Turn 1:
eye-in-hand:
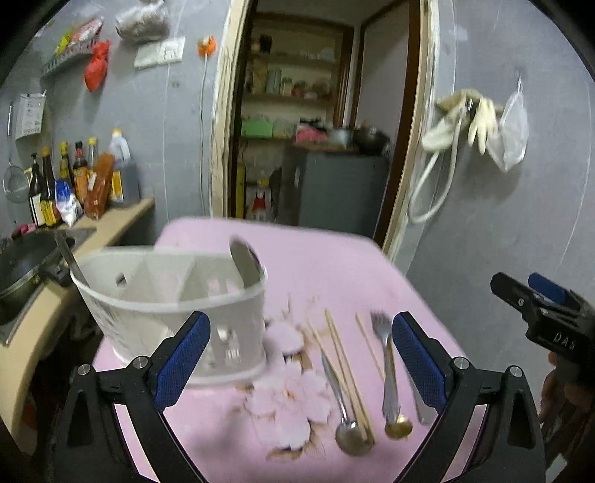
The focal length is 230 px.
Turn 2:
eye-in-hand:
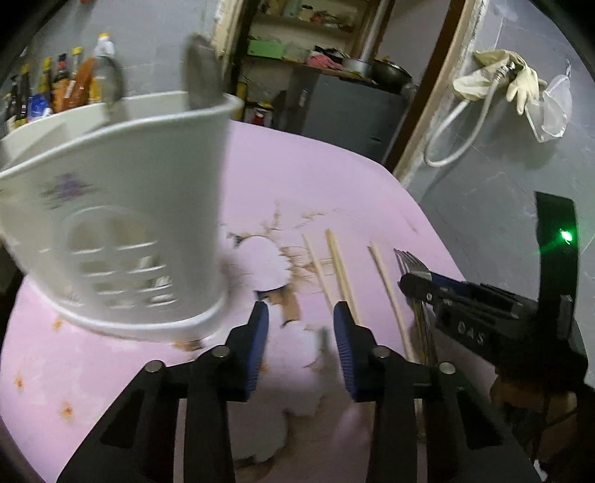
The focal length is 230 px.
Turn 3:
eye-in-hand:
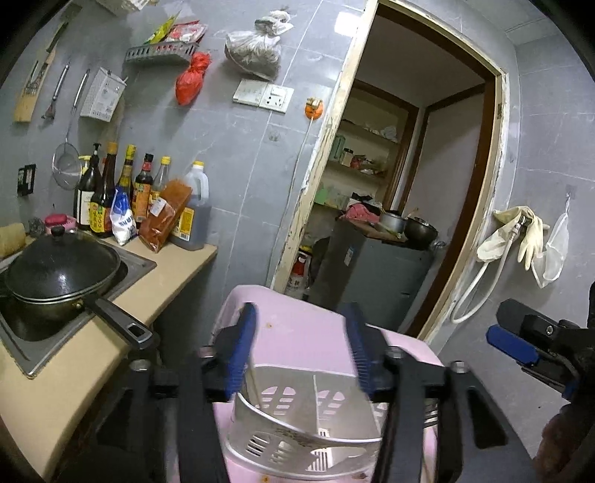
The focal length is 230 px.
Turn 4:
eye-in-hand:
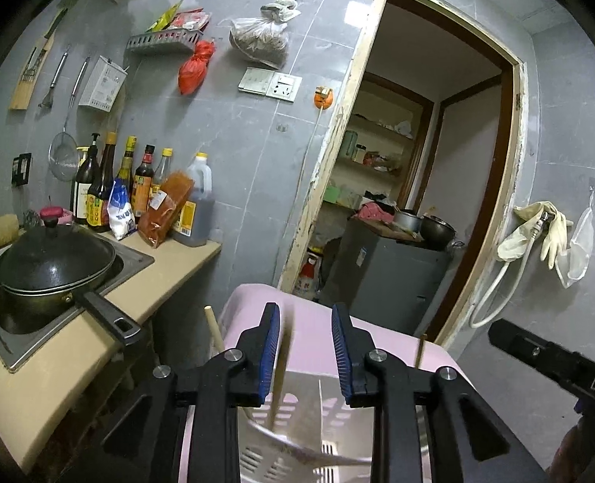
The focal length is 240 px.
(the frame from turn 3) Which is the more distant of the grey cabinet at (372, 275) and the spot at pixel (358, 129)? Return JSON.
{"estimate": "spot at pixel (358, 129)"}
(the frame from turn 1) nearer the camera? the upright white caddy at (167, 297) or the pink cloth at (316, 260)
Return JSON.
{"estimate": "upright white caddy"}
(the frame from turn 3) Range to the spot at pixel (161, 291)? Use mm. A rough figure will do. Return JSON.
{"estimate_mm": 399}
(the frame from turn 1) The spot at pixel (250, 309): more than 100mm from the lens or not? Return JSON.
{"estimate": true}
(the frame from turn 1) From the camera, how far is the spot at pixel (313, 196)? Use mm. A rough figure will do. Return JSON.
{"estimate_mm": 1135}
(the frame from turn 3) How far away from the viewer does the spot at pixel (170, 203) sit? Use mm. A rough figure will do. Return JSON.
{"estimate_mm": 542}
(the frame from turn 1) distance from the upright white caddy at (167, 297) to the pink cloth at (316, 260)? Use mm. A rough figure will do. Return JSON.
{"estimate_mm": 279}
